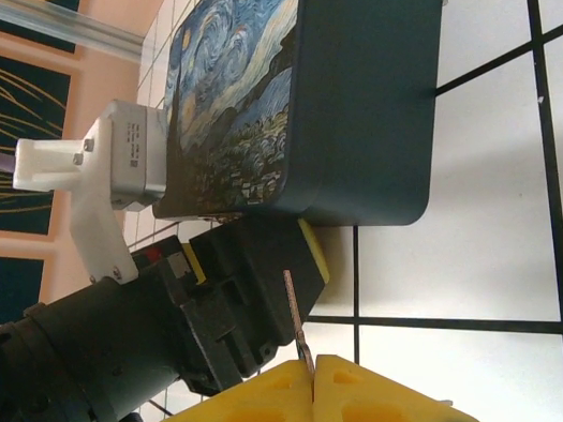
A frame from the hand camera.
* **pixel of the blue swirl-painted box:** 313,83
